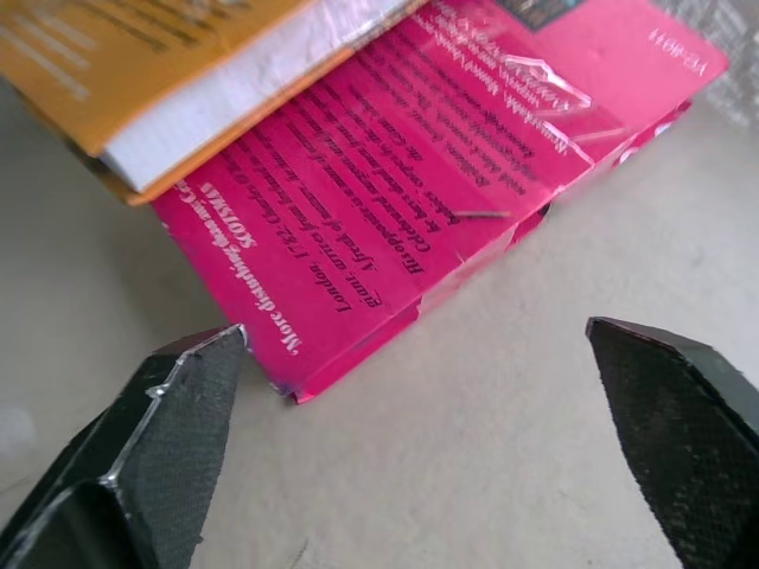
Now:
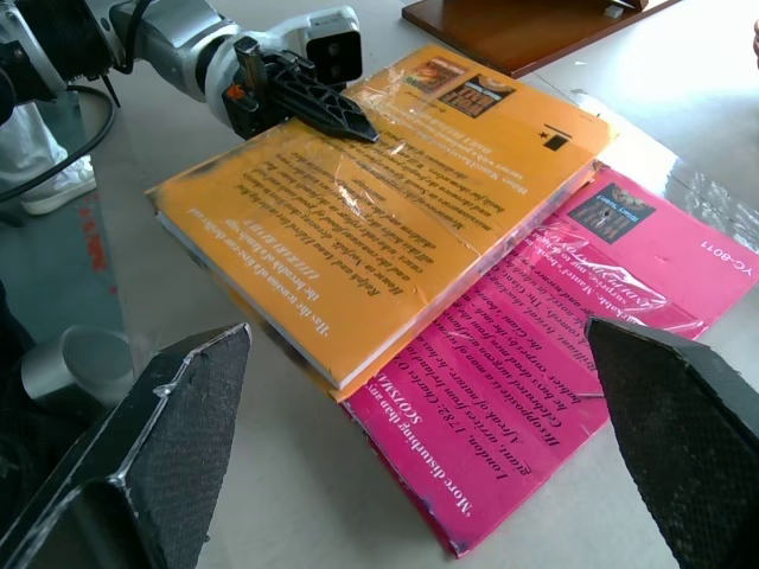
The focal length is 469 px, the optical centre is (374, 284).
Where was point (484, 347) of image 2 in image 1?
[349, 158]
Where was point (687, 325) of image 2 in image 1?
[608, 132]
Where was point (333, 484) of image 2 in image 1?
[157, 323]
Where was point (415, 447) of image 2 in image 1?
[242, 275]
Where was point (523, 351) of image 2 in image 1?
[398, 162]
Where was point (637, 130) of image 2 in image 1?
out of view
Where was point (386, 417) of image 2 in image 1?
[209, 240]
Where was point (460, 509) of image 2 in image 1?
[286, 346]
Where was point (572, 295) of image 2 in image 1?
[472, 96]
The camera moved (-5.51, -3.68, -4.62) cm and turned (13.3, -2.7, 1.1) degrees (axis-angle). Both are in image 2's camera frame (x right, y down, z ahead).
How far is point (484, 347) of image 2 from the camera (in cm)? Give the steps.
Same point in image 1: (349, 158)
Lens distortion: small
With the camera's turn undone = (349, 158) rotated by (-13.3, 2.7, -1.1) degrees = (370, 270)
Parallax in x = 370 - 484 = -114 px
Pixels from centre = 370 - 374 = -4 px
Depth = (focal length * move right - pixels from centre * move ahead) / parallax = (469 * (-5.51) - (-4) * (-4.62)) / (-114) = (-2584.19 - 18.48) / (-114) = -2602.67 / (-114) = 22.8 cm
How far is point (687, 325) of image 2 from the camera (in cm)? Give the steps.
Same point in image 1: (608, 132)
Lens distortion: small
With the camera's turn undone = (608, 132) rotated by (-13.3, 2.7, -1.1) degrees = (622, 239)
Parallax in y = 239 - 325 = -86 px
Pixels from centre = 239 - 284 = -45 px
Depth = (focal length * move down - pixels from centre * move ahead) / parallax = (469 * (-3.68) - (-45) * (-4.62)) / (-86) = (-1725.92 - 207.9) / (-86) = -1933.82 / (-86) = 22.5 cm
